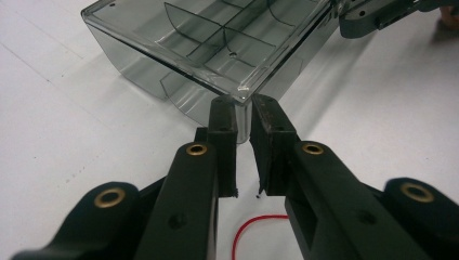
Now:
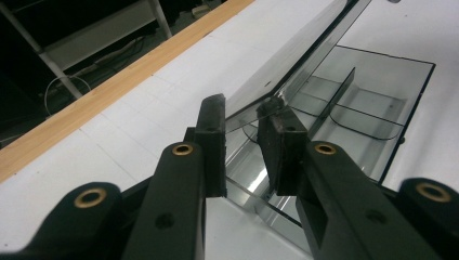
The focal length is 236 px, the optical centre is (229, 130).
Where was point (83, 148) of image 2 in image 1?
out of view
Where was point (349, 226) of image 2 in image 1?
on the gripper
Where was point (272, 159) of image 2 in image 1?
on the gripper
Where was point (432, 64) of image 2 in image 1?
out of view
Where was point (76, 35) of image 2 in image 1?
out of view
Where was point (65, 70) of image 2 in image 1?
out of view
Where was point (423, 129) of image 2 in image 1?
hidden
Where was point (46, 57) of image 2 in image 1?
out of view
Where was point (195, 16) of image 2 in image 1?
out of view
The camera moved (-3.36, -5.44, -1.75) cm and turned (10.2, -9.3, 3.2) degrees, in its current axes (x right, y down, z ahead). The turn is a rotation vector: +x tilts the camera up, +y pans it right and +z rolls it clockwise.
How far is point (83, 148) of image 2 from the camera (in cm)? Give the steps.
Match in image 1: out of view, so can't triangulate
Depth: about 26.9 cm
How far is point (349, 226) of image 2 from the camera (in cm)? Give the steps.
Match in image 1: it moves with the camera, so can't triangulate
Depth: about 5.1 cm
